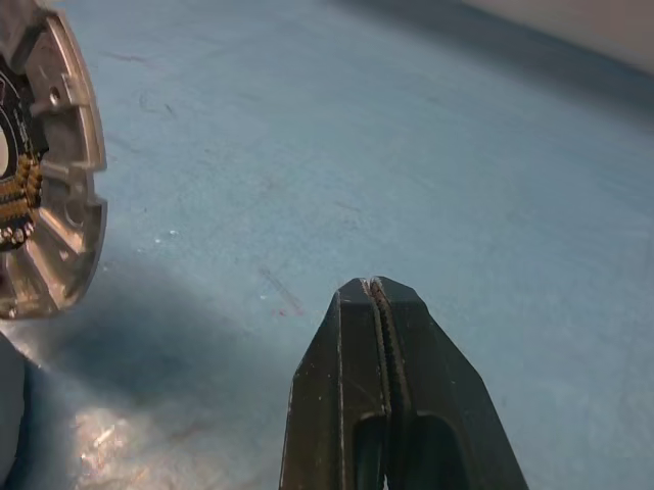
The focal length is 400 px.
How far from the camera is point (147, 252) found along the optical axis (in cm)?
17.8

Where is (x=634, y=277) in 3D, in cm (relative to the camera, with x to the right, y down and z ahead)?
(16.6, 1.7, 21.3)

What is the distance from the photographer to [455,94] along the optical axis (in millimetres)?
312

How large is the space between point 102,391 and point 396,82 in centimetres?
28.0

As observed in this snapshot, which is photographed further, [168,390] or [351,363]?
[168,390]

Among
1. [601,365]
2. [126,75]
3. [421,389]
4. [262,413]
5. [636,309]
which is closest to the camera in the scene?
[421,389]

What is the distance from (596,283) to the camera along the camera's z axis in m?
0.207

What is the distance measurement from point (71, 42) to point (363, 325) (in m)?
0.084

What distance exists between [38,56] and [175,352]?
0.353ft

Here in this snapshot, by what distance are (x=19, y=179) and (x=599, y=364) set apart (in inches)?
8.81

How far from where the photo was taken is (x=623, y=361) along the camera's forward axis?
0.584ft

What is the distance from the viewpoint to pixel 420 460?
6.2 centimetres

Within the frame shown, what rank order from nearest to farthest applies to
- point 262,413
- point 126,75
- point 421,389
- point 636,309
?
point 421,389 → point 262,413 → point 636,309 → point 126,75

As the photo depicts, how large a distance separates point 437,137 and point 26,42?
233 mm

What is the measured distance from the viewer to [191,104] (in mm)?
256

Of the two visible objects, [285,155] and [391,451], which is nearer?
[391,451]

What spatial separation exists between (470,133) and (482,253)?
109 mm

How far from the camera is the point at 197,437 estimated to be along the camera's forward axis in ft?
0.450

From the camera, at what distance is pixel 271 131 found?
0.810 feet

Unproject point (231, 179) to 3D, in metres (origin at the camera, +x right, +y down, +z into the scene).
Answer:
(-0.049, -0.036, 0.215)

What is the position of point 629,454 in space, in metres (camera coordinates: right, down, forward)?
(0.115, 0.079, 0.151)

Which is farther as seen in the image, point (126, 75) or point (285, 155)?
point (126, 75)

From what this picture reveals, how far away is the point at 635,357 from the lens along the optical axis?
0.590ft
